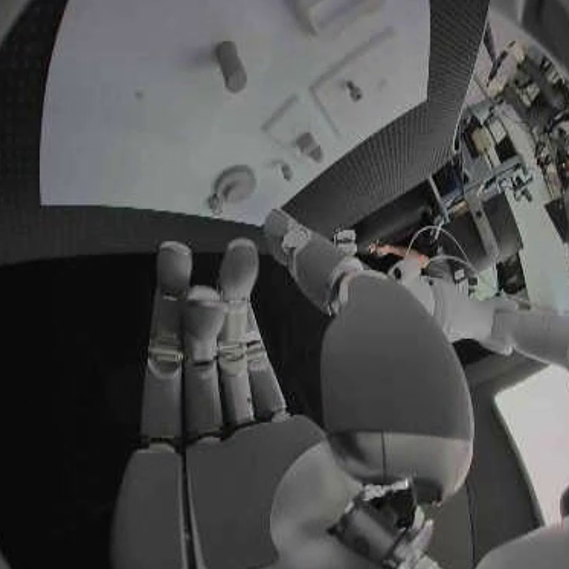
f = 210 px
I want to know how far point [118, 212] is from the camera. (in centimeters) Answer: 21.1cm, roughly.
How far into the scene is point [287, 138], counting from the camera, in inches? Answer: 9.6in or so.
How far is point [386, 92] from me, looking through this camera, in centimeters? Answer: It's about 21.2cm away.
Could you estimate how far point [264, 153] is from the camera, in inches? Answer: Point [264, 153] sits about 10.1in away.
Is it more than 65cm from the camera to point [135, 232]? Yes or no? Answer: no
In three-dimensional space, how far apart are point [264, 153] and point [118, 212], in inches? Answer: 8.1in or so.
